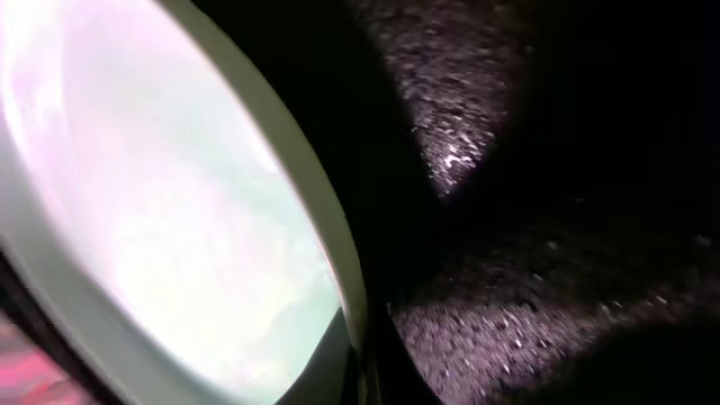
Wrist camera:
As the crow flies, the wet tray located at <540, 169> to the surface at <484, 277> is 3.0 cm.
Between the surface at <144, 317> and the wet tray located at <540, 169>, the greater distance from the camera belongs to the surface at <144, 317>.
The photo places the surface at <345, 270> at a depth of 8.1 cm.
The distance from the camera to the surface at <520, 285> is 8.1 cm.
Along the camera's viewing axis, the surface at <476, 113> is 6.8 cm out.
